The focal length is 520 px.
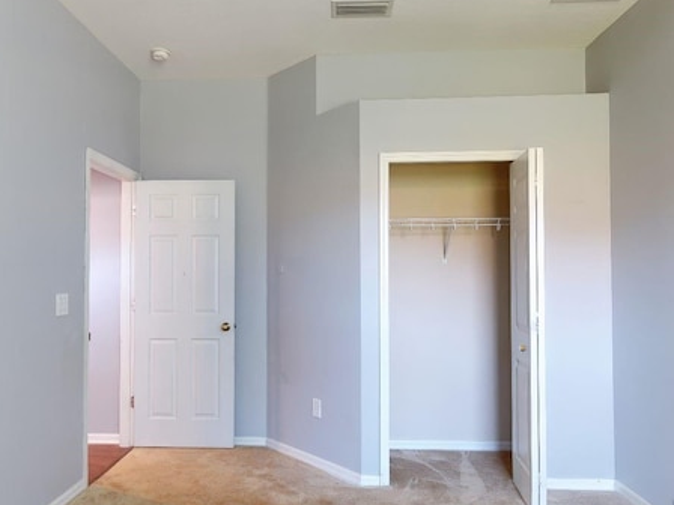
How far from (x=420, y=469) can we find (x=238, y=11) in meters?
3.15

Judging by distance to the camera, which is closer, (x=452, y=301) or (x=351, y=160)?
(x=351, y=160)

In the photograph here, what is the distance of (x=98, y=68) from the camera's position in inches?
133

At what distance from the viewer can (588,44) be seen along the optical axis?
3.61m

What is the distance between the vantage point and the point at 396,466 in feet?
11.6

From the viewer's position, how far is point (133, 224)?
3.93 metres

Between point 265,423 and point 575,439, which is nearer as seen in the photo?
point 575,439

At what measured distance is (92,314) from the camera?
405 cm

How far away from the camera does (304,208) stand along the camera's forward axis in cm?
371

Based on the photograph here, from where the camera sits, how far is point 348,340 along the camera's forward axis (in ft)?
11.0

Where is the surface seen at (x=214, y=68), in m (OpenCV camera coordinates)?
(-0.93, -1.39, 3.88)

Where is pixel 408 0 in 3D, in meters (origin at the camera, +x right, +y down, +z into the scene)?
(0.40, -1.42, 2.98)

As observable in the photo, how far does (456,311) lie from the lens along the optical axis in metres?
3.97

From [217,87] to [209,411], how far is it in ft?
8.30

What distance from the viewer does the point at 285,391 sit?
382cm

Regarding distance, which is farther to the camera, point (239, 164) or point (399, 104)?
point (239, 164)

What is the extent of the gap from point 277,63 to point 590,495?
352 centimetres

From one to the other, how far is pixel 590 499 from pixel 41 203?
3537 mm

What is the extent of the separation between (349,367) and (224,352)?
1.09 m

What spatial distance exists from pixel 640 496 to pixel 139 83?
4400 millimetres

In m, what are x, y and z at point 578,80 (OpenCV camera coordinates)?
(1.65, -1.18, 3.68)
